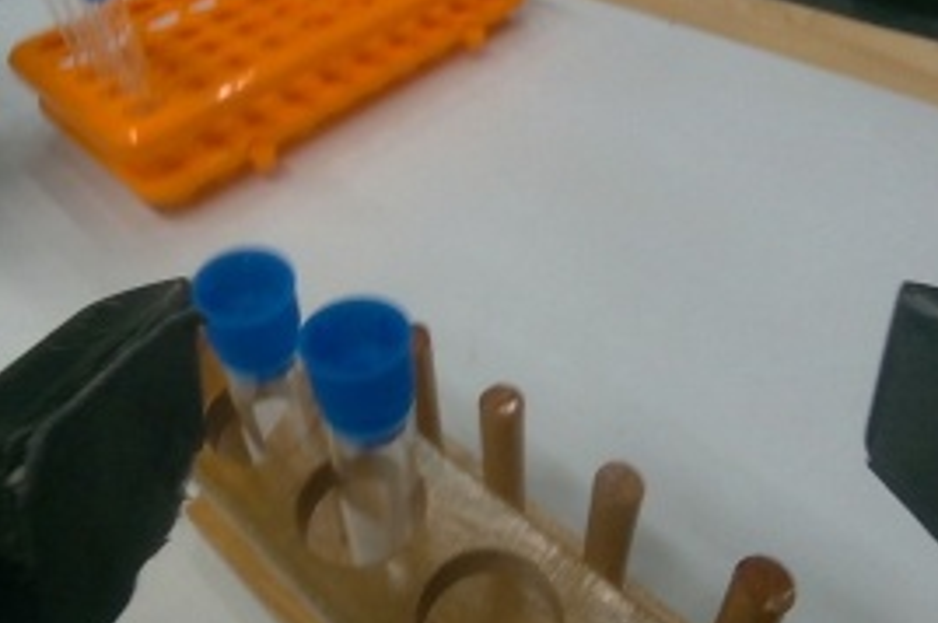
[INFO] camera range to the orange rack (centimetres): 34.8
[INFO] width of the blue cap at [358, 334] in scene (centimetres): 1.4
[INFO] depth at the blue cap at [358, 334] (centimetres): 11.1
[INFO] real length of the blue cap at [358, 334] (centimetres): 2.1
